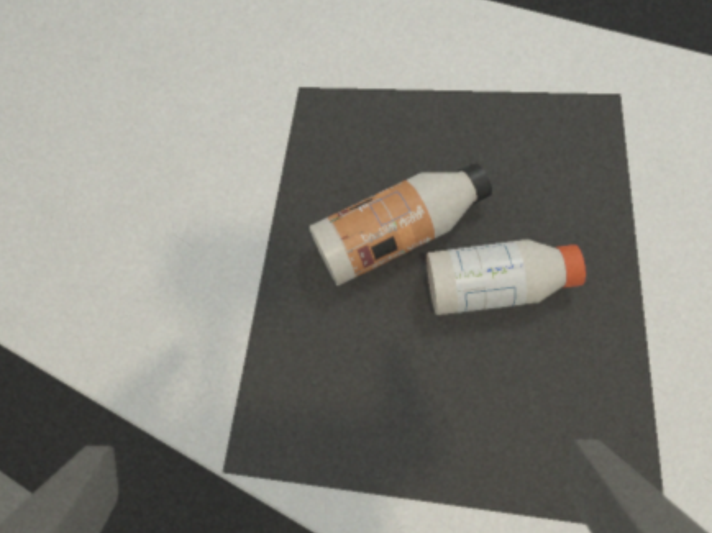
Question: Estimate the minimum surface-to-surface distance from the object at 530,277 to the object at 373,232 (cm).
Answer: about 1.1 centimetres

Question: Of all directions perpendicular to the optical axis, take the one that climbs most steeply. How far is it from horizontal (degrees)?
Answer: about 23 deg

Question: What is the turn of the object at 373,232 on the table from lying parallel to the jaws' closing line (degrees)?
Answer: about 24 deg

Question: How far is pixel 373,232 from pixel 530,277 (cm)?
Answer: about 11.6 centimetres

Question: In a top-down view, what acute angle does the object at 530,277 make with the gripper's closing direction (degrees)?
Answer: about 5 deg

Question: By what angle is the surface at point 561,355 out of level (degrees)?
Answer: about 0 deg

